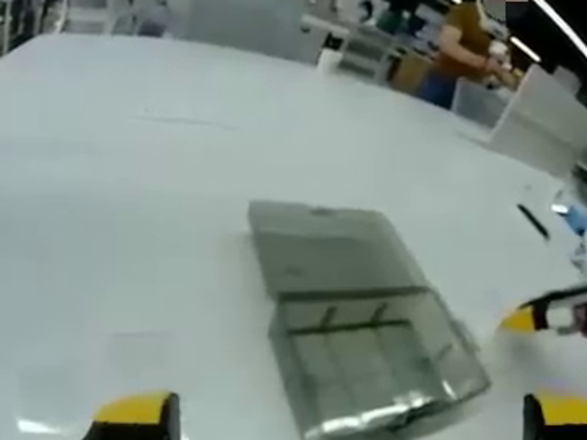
**Compute the depth of the spot at [114, 419] in camera coordinates. (in millimeters) No need to be exact.**
82

**How much deeper does the spot at [574, 80] sit in the image than the spot at [323, 149] (millimeters)? No need to be exact.**
2992

**Can you tell if the spot at [206, 147] is more than 970mm away from the camera? Write 1 for yes and 0 for no.**
0

